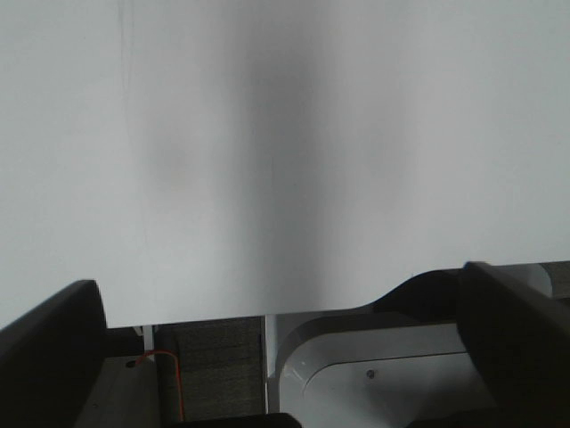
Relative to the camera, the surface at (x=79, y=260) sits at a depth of 267 mm.
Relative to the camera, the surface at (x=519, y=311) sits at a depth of 94 mm.
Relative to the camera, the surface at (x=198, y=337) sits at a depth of 1091 mm.
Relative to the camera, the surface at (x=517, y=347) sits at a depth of 96 mm.
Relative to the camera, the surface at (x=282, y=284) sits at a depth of 286 mm.
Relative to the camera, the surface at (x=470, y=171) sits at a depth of 288 mm.
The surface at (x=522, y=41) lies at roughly 275 mm from the camera.
